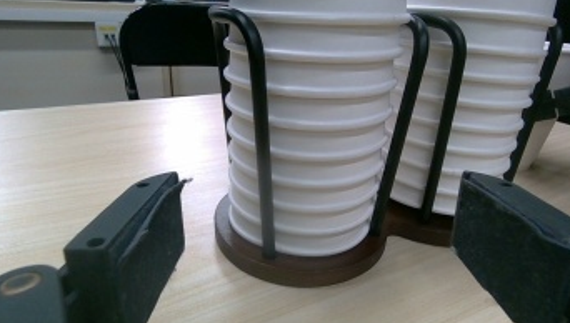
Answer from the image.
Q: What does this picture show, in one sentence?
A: It shows a gripper's open jaws in front of stacked white cups held in a black-rodded holder on a light table.
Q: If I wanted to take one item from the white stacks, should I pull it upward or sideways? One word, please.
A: Upward
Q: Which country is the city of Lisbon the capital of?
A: Portugal
Q: So is the point at 234,160 further from the camera than 0.15 m, would you say? True or false?
A: True.
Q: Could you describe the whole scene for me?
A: Two stacks of white cups stand in a holder with a dark round-edged base and black upright rods, on a pale wood-look table. The dark jaws of a gripper reach in from both sides at the front. Behind the table there is a black chair near a light-coloured wall.
